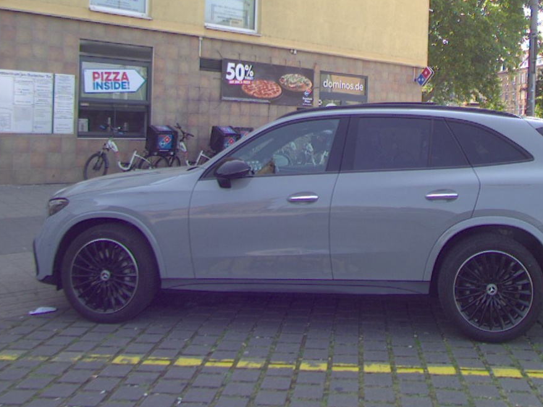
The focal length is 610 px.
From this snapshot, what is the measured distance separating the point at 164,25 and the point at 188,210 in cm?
996

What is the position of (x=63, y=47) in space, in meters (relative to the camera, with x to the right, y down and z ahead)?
(-4.20, -3.04, 12.52)

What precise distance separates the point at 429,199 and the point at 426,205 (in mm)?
51

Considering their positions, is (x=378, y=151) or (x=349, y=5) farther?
(x=349, y=5)

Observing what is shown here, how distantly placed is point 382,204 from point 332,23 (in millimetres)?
13273

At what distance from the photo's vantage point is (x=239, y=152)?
472cm

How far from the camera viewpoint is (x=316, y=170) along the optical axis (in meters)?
4.58

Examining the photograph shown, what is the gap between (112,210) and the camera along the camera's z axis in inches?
188

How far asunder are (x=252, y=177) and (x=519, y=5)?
3211 cm

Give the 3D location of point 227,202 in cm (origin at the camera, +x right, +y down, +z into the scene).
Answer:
(-32, -1, 462)

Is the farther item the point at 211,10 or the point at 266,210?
the point at 211,10

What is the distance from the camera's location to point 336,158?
4.57 metres

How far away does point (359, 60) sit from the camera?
17.6m

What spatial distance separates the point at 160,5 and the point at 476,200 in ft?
35.9

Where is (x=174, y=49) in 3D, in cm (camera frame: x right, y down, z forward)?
(-221, -340, 1401)

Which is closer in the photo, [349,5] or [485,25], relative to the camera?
[349,5]

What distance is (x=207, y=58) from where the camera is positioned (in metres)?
14.6

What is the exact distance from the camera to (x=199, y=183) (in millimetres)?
4706

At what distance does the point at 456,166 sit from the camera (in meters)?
4.37

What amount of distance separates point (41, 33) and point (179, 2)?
314 centimetres

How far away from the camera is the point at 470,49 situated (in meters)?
27.1

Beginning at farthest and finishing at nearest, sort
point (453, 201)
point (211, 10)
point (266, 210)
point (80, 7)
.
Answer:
point (211, 10)
point (80, 7)
point (266, 210)
point (453, 201)

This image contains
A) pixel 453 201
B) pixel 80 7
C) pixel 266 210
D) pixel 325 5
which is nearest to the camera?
pixel 453 201
